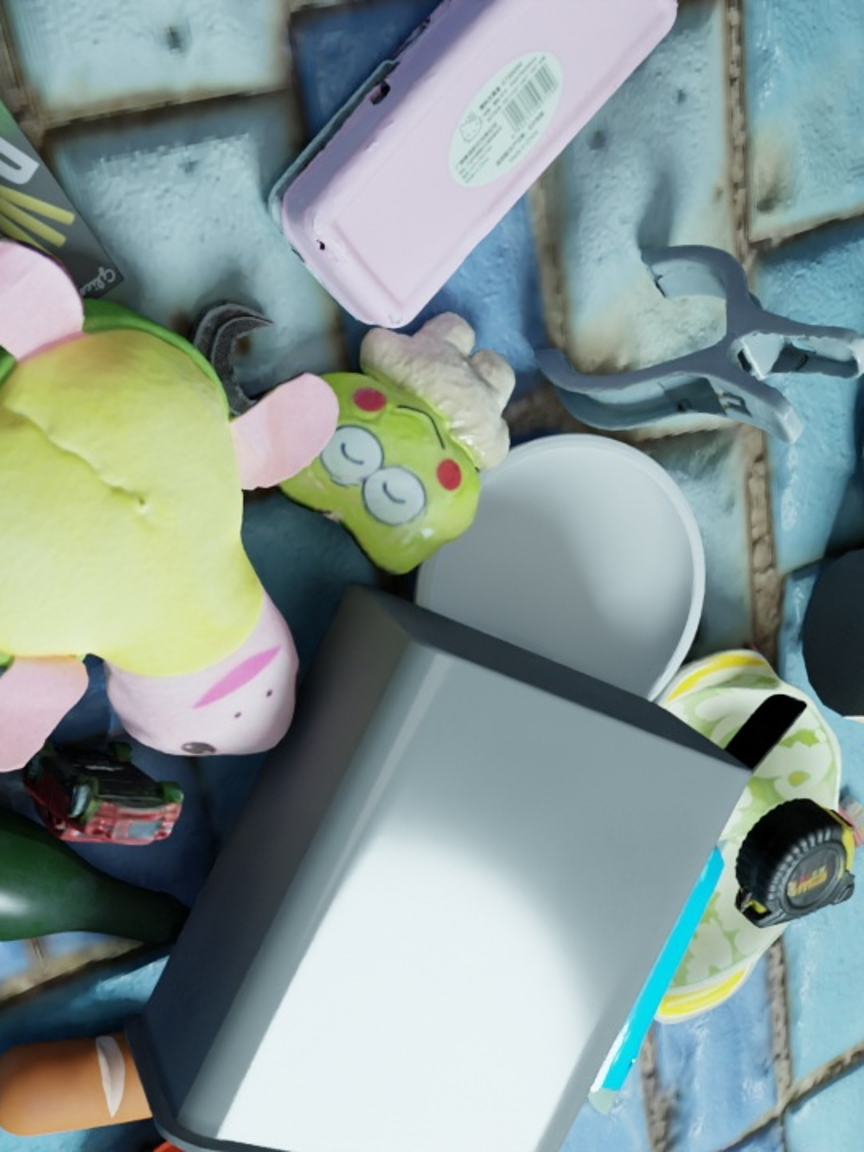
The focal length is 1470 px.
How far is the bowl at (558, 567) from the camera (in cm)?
69.9
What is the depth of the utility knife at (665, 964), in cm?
76.4
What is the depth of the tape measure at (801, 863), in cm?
78.0
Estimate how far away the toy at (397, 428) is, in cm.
62.7
